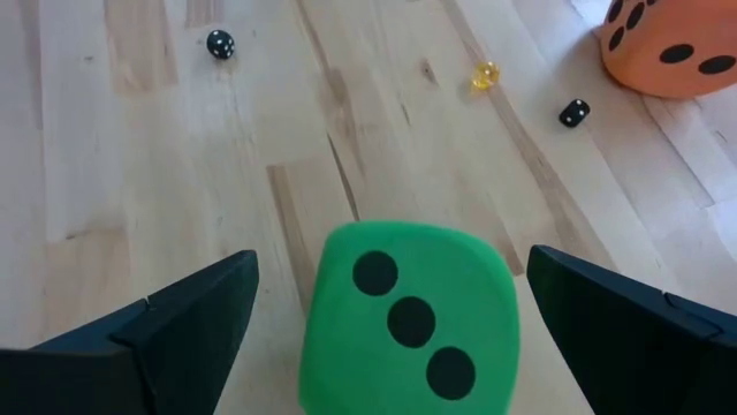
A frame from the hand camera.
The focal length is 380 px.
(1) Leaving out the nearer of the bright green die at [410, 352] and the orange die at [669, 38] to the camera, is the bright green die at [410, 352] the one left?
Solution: No
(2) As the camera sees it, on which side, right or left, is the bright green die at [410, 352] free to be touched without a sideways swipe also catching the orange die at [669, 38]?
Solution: Left
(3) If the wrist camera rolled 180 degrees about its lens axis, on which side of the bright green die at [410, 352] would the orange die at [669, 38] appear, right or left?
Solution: Left
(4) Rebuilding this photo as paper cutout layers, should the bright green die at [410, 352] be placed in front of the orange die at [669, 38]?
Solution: Yes
